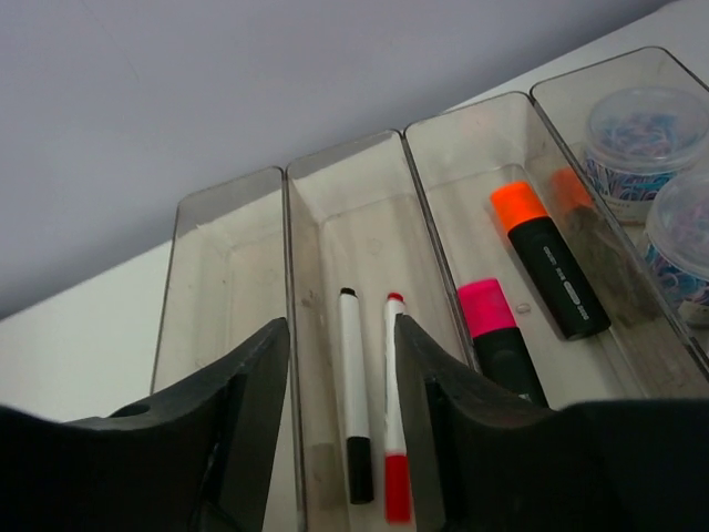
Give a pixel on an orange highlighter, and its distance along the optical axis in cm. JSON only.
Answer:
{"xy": [548, 261], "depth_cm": 24.1}

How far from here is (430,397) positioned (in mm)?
80

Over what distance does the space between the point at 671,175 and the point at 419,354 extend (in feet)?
0.648

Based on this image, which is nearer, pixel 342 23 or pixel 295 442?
pixel 295 442

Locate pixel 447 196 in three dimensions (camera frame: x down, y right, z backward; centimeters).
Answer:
(-5.1, 6.4, -30.9)

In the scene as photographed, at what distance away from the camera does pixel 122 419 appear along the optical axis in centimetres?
6.4

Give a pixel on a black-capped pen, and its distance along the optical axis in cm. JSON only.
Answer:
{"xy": [352, 378], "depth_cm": 24.3}

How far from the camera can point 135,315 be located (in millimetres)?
332

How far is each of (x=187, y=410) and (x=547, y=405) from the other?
185mm

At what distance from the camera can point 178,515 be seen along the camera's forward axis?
0.062m

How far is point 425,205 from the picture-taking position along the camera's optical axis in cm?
22.9

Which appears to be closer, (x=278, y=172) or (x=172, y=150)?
(x=278, y=172)

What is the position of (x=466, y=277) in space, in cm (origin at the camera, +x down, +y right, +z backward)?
(0.5, 6.7, -26.8)

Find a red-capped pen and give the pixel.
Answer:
[390,388]

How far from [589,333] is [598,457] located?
0.216 m

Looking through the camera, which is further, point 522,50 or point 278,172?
point 522,50

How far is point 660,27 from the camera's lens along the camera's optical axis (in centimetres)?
34.9

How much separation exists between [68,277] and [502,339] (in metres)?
0.379

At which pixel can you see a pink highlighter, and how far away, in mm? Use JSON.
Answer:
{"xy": [493, 334], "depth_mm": 226}

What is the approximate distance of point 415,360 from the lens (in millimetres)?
101

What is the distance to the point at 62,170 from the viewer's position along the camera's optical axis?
33.1 cm
